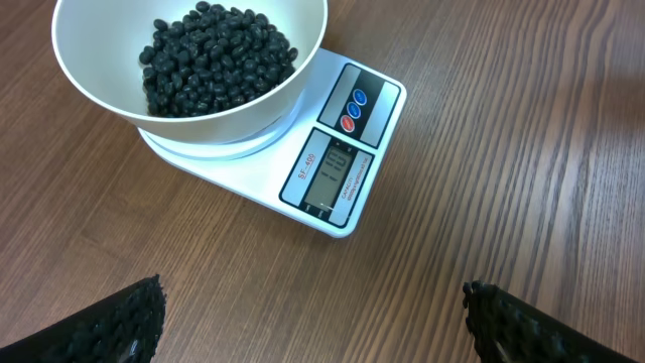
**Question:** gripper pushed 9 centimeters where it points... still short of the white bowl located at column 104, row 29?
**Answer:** yes

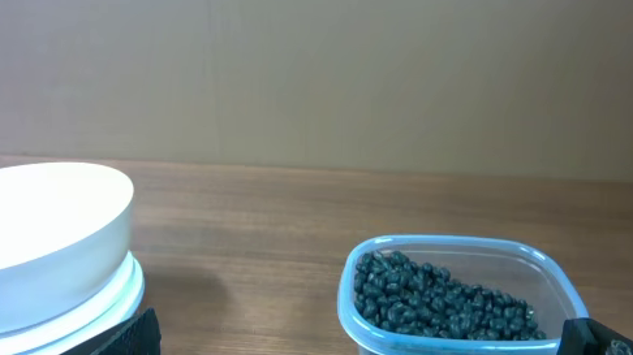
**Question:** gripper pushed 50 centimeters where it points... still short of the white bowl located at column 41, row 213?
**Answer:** no

